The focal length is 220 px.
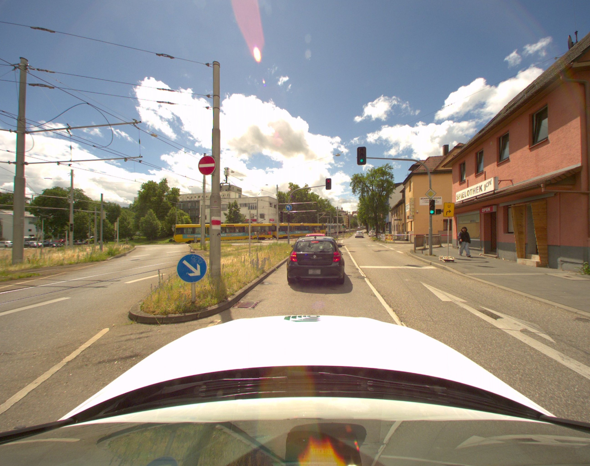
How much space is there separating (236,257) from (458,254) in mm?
13065

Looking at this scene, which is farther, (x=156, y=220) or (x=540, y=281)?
(x=156, y=220)

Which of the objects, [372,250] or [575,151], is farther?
[372,250]

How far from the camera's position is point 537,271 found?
24.6 feet

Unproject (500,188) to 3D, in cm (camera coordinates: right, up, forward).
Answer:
(1007, 214, 1105)

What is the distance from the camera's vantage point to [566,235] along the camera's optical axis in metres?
7.50

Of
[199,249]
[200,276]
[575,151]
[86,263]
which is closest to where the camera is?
[200,276]

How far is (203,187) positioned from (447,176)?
2893 centimetres

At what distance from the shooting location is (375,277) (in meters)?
7.46

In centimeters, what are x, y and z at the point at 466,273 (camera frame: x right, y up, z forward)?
(576, -141, 757)

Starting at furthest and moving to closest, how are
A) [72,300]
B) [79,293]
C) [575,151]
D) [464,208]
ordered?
[464,208], [575,151], [79,293], [72,300]

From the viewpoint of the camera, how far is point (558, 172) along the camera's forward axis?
7442 mm

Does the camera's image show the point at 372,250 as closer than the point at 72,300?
No

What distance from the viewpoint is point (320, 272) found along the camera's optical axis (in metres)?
5.95

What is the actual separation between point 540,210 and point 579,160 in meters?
1.95

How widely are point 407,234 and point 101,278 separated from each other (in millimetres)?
31727

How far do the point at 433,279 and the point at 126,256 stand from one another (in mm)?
18757

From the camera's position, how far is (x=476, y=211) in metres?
13.2

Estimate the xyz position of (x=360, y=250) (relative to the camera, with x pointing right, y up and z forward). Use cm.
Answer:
(502, -148, 1801)

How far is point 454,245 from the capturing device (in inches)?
647

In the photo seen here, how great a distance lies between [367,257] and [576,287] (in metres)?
8.39

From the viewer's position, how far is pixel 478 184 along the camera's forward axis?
1146 cm

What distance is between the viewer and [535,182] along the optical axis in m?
7.92
